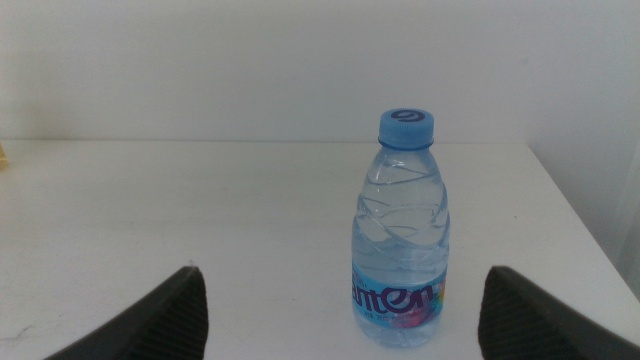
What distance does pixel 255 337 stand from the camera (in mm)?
324

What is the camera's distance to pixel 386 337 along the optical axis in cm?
30.4

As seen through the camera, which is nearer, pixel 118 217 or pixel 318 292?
pixel 318 292

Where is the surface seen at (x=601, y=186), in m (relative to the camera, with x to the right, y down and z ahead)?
(0.392, 0.009, 0.633)

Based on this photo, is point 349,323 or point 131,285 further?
point 131,285

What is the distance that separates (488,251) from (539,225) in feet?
0.246

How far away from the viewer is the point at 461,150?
0.610 metres

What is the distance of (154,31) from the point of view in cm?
60.4

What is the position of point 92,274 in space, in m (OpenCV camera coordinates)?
(-0.197, 0.082, 0.393)

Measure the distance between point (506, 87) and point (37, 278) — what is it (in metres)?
0.560

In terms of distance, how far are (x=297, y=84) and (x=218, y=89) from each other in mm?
112

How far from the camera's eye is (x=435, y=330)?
315 mm

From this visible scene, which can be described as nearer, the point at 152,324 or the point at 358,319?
the point at 152,324

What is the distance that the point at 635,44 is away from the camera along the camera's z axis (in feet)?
1.785

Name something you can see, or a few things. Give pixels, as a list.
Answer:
- water bottle [402,235]

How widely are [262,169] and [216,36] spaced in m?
0.189

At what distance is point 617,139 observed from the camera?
0.600 metres

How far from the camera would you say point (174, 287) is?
0.331ft
